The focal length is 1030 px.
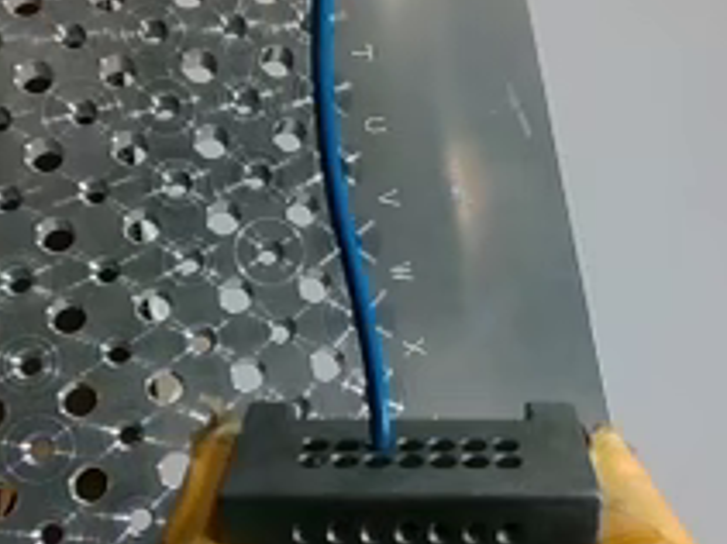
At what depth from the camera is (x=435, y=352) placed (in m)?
0.264

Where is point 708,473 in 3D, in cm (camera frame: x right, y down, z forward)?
(9.4, 5.5, 27.7)

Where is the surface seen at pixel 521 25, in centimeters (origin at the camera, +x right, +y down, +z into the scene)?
(4.4, -6.8, 29.0)

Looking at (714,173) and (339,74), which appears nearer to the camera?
(339,74)

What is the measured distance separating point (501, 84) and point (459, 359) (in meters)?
0.077

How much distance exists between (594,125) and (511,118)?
0.028 m

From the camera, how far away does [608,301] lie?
28.3cm

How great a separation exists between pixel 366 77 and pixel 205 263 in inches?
2.63

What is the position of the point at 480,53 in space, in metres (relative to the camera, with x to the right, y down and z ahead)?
(0.032, -0.060, 0.286)

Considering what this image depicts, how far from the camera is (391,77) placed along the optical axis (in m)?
0.278

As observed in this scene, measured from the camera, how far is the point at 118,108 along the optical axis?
26.2 cm

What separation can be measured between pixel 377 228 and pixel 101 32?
8.4cm

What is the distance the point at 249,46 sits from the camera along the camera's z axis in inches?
10.71

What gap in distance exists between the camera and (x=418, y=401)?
0.261 m

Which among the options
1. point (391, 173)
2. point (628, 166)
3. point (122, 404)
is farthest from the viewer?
point (628, 166)

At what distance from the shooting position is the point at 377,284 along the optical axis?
265 millimetres

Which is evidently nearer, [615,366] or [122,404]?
[122,404]

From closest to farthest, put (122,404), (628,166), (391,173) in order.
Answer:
(122,404), (391,173), (628,166)

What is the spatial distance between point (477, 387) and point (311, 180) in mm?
68

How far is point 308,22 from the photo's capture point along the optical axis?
277 mm

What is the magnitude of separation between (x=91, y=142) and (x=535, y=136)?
11.6 centimetres

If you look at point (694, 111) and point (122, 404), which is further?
point (694, 111)

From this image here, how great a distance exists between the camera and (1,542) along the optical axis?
0.234 m
